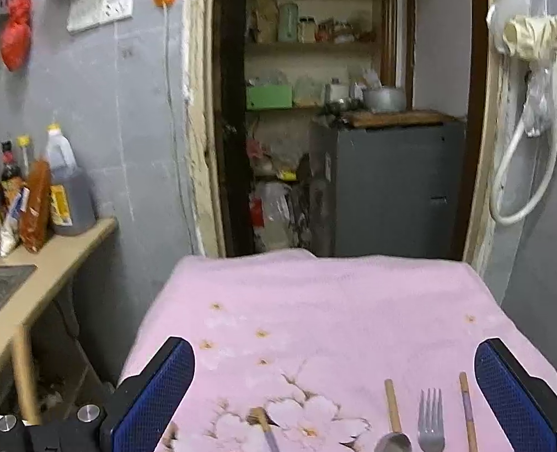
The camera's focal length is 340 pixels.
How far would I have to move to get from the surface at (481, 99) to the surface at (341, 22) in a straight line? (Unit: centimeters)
138.7 cm
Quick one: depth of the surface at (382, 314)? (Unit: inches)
16.0 in
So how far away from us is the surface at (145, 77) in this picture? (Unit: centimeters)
65.5 cm
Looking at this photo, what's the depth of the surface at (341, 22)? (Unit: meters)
1.764 m
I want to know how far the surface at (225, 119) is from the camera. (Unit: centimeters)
149.5 cm
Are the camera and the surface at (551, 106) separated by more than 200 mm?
Yep
